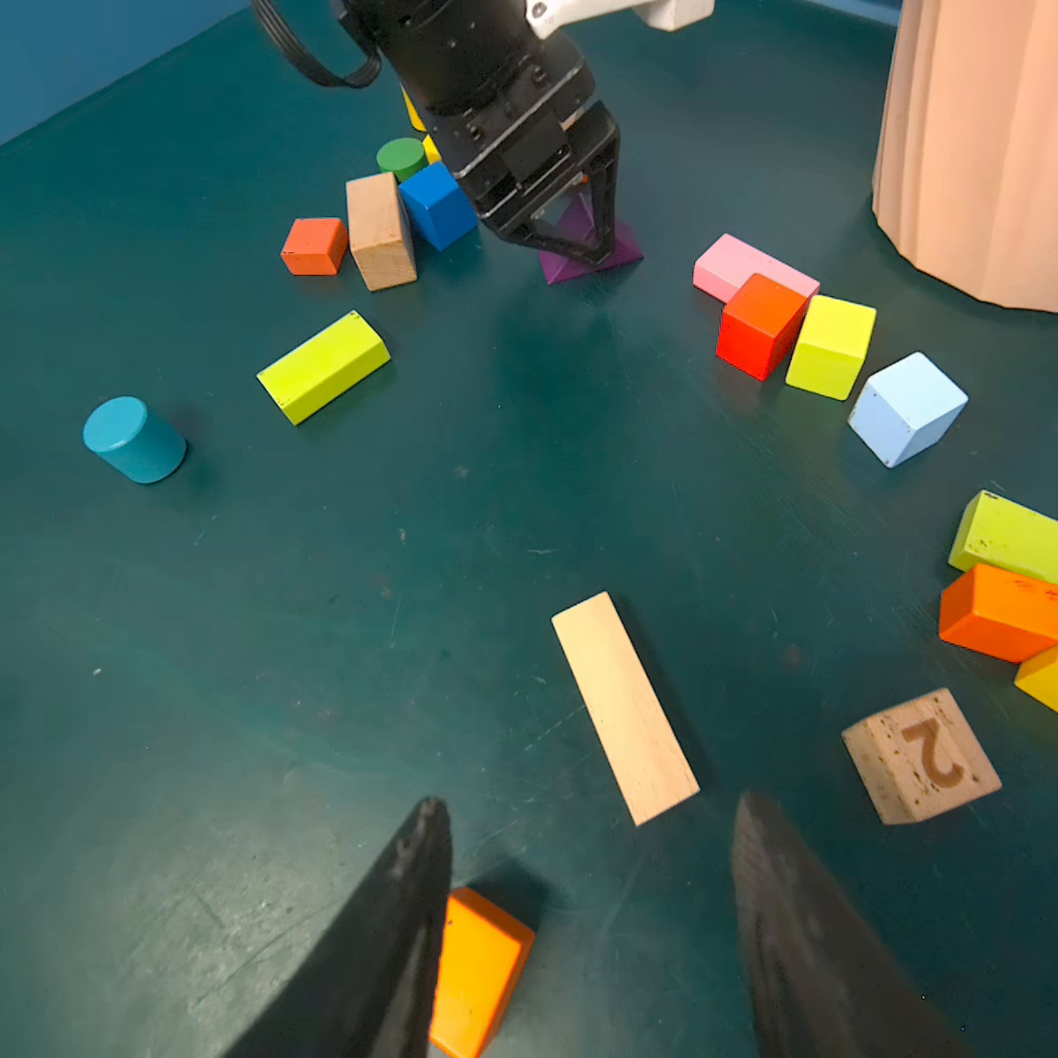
In pixel coordinates, is x of the orange cube near column 1000, row 611 minus x of the blue block near column 136, row 443 positive or negative? Format: JSON

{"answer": "positive"}

If you removed whichever of the blue block near column 136, row 443 or the orange cube near column 1000, row 611 is further right in the image, which would remain? Format: JSON

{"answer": "the blue block"}

